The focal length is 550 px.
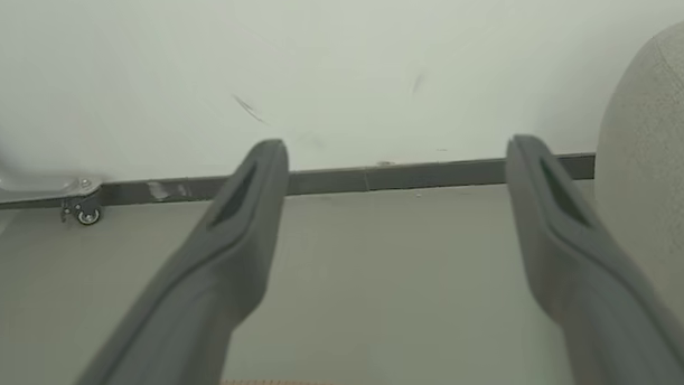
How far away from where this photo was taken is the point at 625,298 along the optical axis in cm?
7.5

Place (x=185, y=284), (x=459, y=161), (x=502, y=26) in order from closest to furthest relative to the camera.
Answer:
1. (x=185, y=284)
2. (x=502, y=26)
3. (x=459, y=161)

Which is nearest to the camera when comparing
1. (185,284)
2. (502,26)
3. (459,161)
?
(185,284)

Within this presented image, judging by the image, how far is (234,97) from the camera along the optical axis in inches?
34.80

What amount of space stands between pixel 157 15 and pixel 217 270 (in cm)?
82.1

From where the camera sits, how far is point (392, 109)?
2.786 feet

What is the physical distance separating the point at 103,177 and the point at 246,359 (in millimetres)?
489

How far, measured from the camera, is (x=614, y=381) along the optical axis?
0.220 feet

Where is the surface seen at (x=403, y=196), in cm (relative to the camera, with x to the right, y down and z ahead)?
(10.5, 0.6, 93.3)

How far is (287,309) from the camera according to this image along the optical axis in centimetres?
79.3

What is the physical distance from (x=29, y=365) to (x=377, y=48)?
0.666m

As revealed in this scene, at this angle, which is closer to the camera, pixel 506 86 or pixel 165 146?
pixel 506 86

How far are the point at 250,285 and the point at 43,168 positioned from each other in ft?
3.565

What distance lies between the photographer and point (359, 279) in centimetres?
81.2

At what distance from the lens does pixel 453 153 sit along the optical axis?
0.882 meters

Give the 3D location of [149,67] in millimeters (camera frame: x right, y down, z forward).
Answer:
(-298, -195, 876)

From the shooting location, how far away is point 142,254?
939 mm

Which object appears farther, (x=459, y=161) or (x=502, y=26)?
(x=459, y=161)

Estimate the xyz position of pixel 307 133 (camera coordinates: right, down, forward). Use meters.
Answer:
(-0.055, -0.096, 0.903)

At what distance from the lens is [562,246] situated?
0.085 meters

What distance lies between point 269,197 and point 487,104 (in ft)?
2.504

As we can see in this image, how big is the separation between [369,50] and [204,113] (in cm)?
29.9

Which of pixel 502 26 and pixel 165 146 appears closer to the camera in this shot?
pixel 502 26
